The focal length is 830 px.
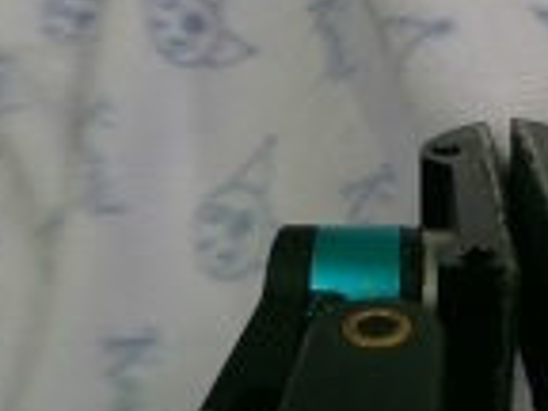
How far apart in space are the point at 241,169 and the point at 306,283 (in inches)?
3.57

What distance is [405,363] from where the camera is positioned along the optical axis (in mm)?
65

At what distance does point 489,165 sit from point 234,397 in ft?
0.140

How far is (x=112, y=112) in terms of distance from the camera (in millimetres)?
187

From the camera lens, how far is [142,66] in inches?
7.54

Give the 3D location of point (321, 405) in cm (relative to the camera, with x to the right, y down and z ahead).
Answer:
(0.4, 1.5, 6.2)

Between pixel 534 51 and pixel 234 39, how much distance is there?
3.16 inches

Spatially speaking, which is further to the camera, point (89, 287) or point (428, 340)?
point (89, 287)

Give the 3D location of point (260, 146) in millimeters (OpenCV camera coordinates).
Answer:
(-2, -12, 174)

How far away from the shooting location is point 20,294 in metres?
0.182

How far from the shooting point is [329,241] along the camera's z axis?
8.7 centimetres

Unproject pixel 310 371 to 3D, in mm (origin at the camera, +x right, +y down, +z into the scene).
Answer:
(3, 13, 66)

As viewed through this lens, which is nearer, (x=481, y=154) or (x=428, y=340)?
(x=428, y=340)

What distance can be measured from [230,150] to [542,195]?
99 millimetres

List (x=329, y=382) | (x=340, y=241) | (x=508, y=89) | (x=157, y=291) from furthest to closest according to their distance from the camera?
(x=157, y=291) → (x=508, y=89) → (x=340, y=241) → (x=329, y=382)

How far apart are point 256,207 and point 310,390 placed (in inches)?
4.04

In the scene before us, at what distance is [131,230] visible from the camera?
175mm

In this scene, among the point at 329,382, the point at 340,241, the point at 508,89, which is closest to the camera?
the point at 329,382

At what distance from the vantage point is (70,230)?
18.0cm

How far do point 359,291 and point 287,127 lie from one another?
0.093 meters

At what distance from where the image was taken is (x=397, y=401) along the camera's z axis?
2.42 inches

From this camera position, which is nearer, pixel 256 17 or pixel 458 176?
pixel 458 176

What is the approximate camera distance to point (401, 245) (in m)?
0.086
